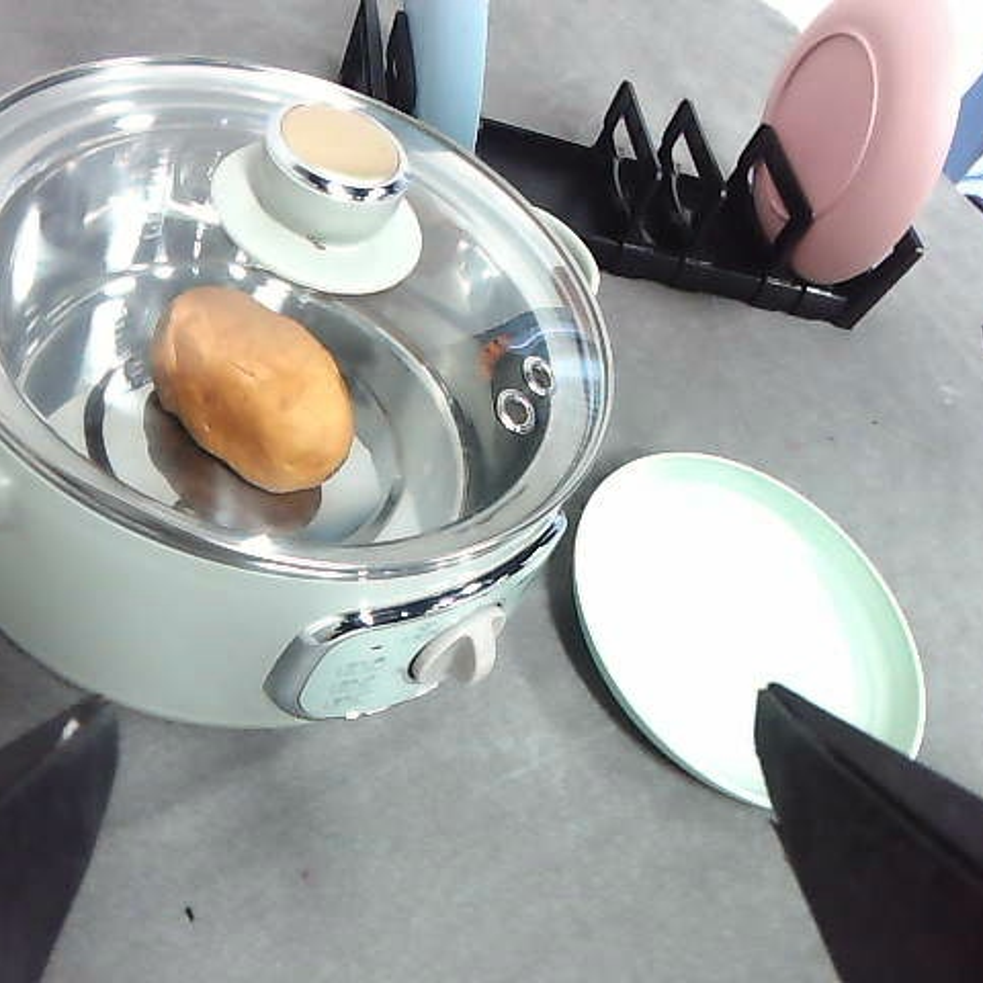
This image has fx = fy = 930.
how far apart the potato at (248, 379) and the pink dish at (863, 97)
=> approx. 46.8 centimetres
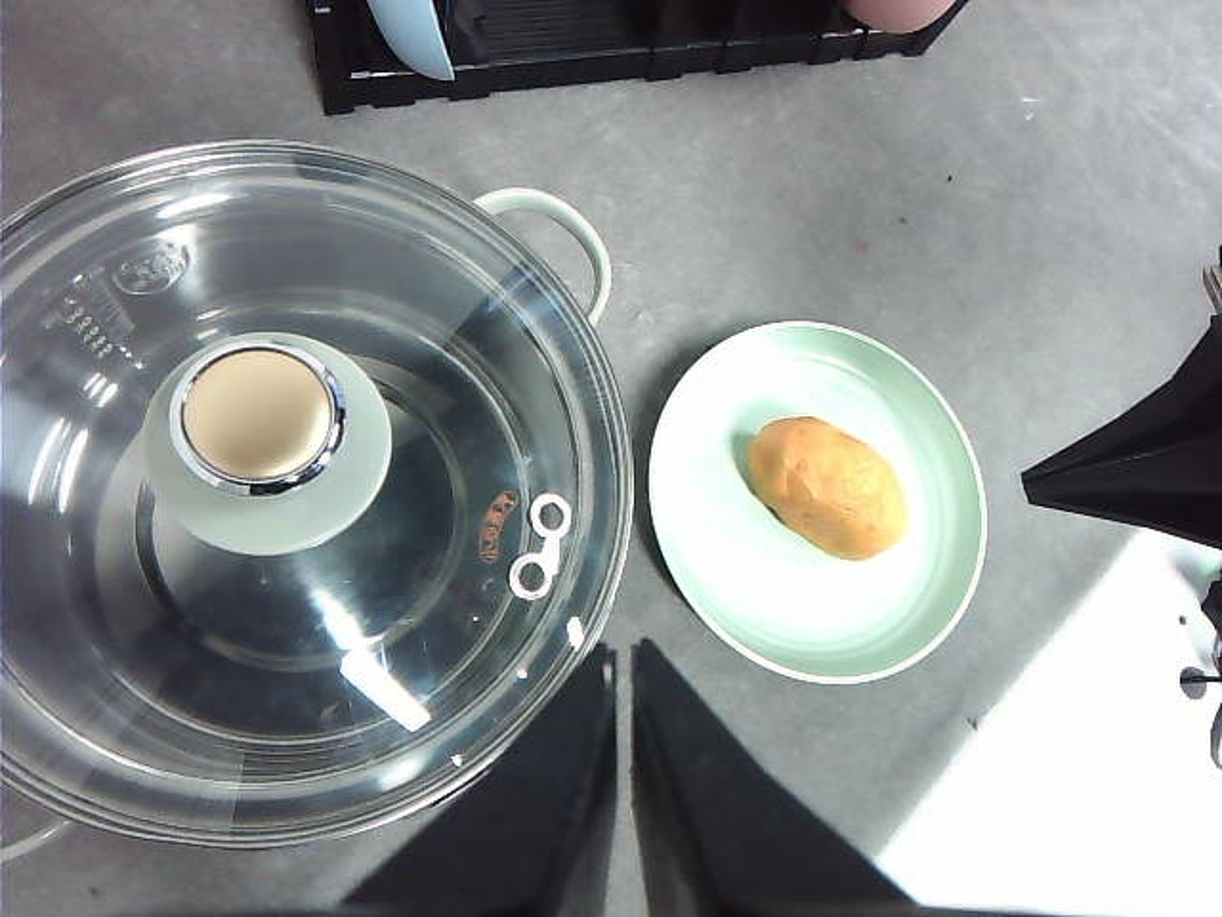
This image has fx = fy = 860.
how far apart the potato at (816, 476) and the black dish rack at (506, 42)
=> approx. 31.0 centimetres
